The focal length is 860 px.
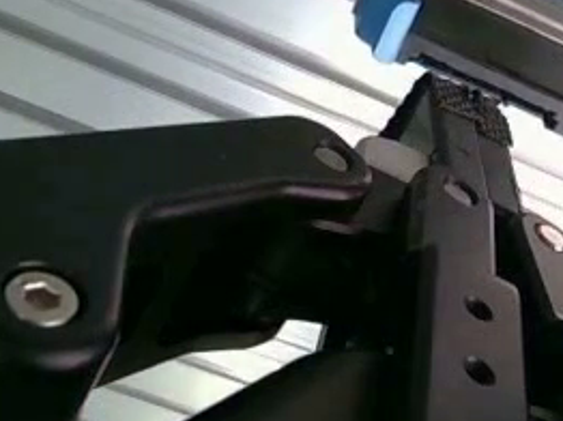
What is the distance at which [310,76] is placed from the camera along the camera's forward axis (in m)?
0.38

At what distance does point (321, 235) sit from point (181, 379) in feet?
1.34

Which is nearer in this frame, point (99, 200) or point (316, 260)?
point (99, 200)

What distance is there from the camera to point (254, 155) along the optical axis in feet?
0.34

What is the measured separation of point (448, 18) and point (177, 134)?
4.38 inches

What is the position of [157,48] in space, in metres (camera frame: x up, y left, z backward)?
(0.072, 0.054, -0.385)

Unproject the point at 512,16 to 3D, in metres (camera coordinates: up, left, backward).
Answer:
(0.046, -0.054, -0.194)

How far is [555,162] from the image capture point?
0.39 metres

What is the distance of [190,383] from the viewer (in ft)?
1.66

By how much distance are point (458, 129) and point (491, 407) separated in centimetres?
7.8

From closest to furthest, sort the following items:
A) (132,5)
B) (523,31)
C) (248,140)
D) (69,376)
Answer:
(69,376) → (248,140) → (523,31) → (132,5)

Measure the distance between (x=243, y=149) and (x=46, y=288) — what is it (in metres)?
0.04

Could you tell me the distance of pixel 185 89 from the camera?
15.58 inches

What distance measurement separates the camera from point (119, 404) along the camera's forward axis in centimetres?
52.0

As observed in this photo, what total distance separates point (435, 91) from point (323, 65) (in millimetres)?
220

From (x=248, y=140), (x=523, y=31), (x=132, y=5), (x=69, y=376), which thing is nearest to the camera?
(x=69, y=376)

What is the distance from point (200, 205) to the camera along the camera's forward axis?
94 millimetres

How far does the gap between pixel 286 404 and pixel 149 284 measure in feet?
0.08

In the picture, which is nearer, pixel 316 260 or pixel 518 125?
pixel 316 260

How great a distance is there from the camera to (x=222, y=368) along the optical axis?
49.3 cm

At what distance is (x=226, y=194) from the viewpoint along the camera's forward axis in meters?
0.10

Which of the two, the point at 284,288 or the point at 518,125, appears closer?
the point at 284,288

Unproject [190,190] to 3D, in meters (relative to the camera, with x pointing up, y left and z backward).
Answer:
(0.002, 0.010, -0.094)
